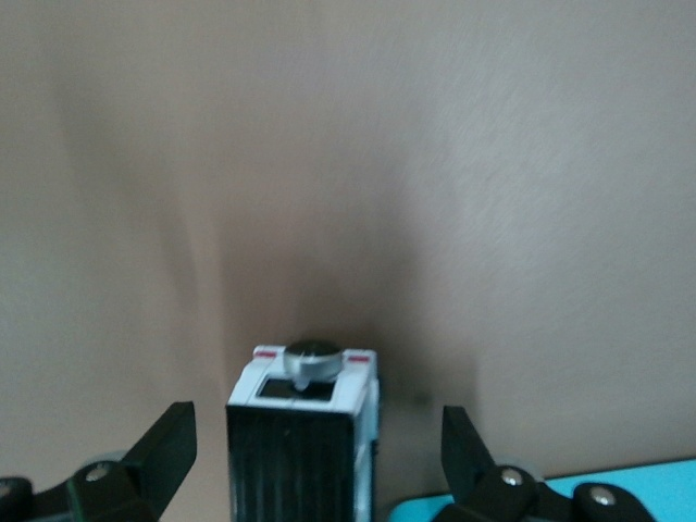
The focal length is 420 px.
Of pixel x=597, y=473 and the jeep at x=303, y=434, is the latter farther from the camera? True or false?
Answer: false
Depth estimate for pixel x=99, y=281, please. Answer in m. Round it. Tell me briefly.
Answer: Pixel x=99, y=281 sits 0.17 m from the camera.
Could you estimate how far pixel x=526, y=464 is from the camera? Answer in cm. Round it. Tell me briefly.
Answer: In this image, the depth of pixel x=526, y=464 is roughly 16 cm.
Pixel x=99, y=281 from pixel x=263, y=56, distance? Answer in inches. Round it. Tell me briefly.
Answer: Pixel x=263, y=56 lies at a distance from pixel x=99, y=281 of about 4 in.
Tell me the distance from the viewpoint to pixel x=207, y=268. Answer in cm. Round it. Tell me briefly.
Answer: The distance from the camera to pixel x=207, y=268 is 16 cm.
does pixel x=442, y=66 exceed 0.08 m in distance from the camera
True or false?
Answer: true
